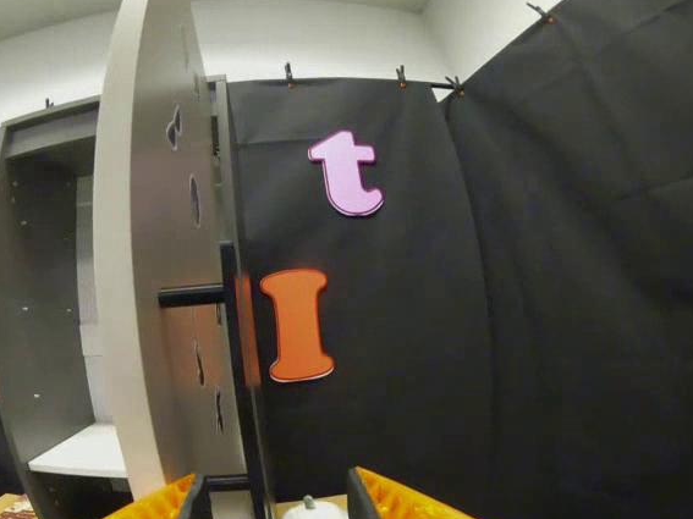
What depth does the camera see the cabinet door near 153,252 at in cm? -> approximately 15.3 centimetres
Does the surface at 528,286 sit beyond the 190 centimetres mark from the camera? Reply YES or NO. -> NO
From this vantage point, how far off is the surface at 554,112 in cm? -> approximately 84.8 centimetres
